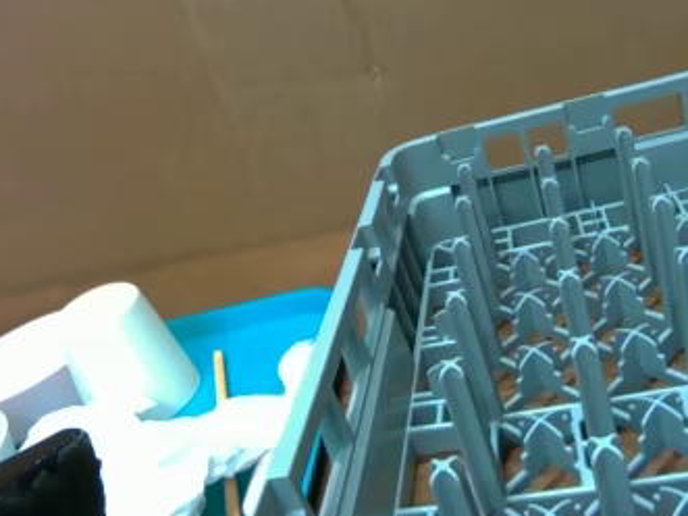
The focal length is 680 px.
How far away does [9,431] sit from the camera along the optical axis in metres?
0.436

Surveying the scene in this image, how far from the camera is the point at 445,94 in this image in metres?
0.579

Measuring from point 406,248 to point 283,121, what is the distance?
22.8 cm

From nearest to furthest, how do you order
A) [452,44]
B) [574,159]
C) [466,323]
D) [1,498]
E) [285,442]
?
[1,498] → [285,442] → [466,323] → [574,159] → [452,44]

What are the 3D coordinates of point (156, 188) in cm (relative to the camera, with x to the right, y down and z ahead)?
(-18.5, -7.1, 69.8)

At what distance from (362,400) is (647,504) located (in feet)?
0.421

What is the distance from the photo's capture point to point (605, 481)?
21.8cm

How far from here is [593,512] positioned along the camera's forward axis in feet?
0.830

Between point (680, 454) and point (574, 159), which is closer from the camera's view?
point (680, 454)

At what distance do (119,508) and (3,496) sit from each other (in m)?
0.278

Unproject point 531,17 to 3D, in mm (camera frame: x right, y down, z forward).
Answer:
(154, -197, 529)

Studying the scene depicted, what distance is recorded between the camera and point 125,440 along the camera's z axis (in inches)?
15.76

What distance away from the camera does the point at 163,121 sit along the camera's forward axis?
658mm

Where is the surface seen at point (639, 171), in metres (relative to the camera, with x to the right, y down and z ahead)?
(0.180, -0.052, 0.392)

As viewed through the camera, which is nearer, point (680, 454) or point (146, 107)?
point (680, 454)

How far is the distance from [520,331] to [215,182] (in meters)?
0.381

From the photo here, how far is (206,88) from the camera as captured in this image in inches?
24.78

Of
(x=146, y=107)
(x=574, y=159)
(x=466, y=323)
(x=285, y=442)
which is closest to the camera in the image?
(x=285, y=442)

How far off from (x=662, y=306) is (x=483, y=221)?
13.8 centimetres

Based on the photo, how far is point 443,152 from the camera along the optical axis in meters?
0.491

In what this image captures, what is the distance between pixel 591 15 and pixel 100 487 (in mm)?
528

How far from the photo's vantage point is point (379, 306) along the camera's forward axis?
0.375 m

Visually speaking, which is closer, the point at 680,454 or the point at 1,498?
the point at 1,498
